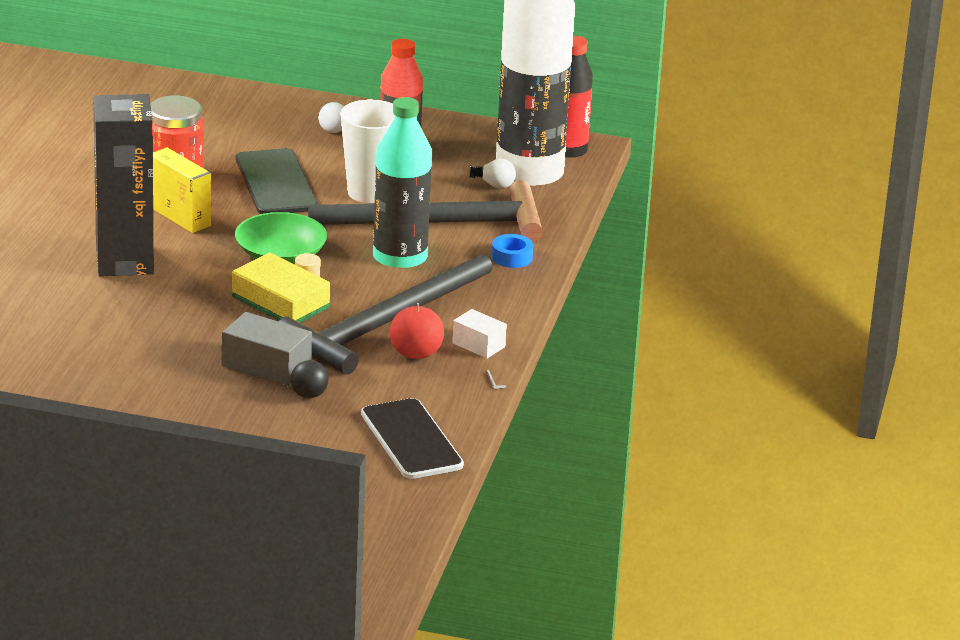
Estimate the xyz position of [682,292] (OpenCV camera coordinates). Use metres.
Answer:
(0.363, -0.049, 5.678)

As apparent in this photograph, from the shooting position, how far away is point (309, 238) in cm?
384.9

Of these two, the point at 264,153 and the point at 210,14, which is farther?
the point at 210,14

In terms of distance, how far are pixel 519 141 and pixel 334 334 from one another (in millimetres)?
479

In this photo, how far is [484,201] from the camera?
3921 mm

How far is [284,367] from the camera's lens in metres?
3.564

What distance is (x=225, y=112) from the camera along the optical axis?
13.610 feet

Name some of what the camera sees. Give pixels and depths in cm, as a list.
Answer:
- box (181, 190): 385.4 cm
- ball (331, 117): 408.7 cm

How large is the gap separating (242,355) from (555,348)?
0.957 meters

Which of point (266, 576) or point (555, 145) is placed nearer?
point (266, 576)

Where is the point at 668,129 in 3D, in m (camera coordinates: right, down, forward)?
(0.371, -0.375, 6.225)

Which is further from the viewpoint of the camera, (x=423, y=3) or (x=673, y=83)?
(x=673, y=83)

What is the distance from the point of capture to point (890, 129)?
20.568 ft

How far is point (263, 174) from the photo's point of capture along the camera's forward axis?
13.086ft

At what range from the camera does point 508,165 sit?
156.82 inches

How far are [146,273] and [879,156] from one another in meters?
2.679

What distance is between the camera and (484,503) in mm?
4625

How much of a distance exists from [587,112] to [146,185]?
2.109 feet
